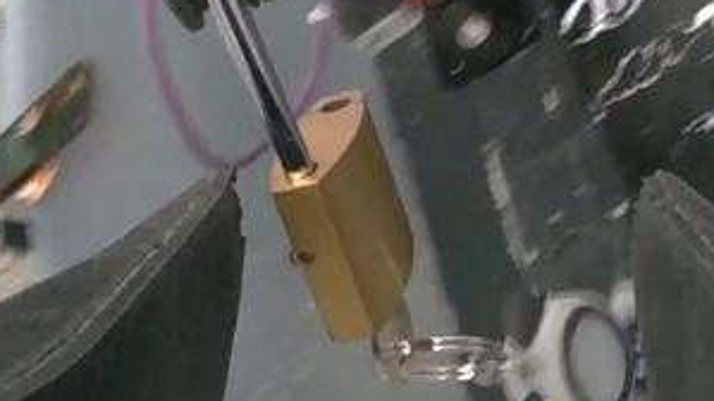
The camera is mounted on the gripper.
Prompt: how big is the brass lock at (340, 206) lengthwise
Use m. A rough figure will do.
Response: approx. 0.03 m

